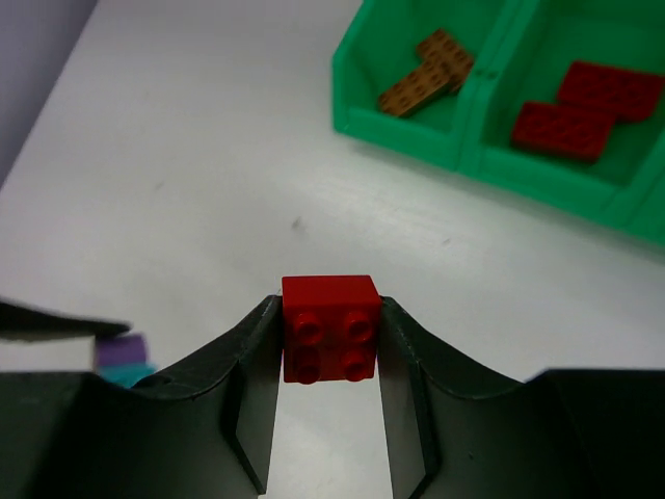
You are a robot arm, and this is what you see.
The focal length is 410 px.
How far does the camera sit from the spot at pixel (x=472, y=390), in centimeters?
6.6
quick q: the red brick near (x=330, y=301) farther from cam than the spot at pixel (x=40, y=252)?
Nope.
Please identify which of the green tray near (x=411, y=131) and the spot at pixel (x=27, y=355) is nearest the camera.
green tray near (x=411, y=131)
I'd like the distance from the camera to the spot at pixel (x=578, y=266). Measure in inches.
11.9
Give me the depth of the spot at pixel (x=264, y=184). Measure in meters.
0.424
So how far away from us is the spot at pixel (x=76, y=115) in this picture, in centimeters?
56.9
